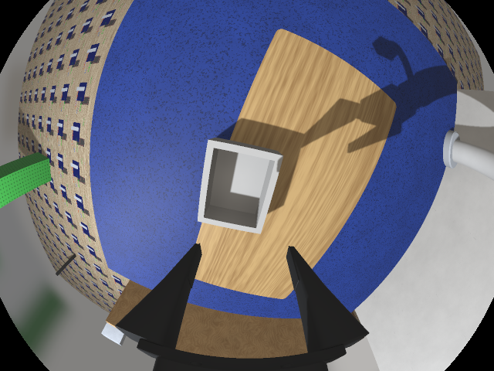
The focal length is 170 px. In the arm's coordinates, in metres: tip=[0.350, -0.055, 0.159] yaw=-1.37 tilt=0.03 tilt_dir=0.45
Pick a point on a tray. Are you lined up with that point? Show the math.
Tray: pixel (238, 185)
Going straight down, the gripper lands at: (246, 194)
Offset right in the picture ≈ -0.011 m
Offset up in the picture ≈ 0.012 m
Picture right, in the arm's axes = (cos(yaw), sin(yaw)) = (cos(-1.37), sin(-1.37)) = (0.199, -0.980)
Picture up, in the arm's axes = (-sin(yaw), cos(yaw)) = (0.980, 0.199)
Move = offset right · picture right + offset up · picture up = -0.011 · (0.199, -0.980) + 0.012 · (0.980, 0.199) = (0.010, 0.013) m
Goal = tip + move = (0.350, -0.055) + (0.010, 0.013) = (0.360, -0.042) m
Distance to move = √(0.010² + 0.013²) = 0.016 m
Lined up (within 0.02 m)? 0.016 < 0.02, so yes
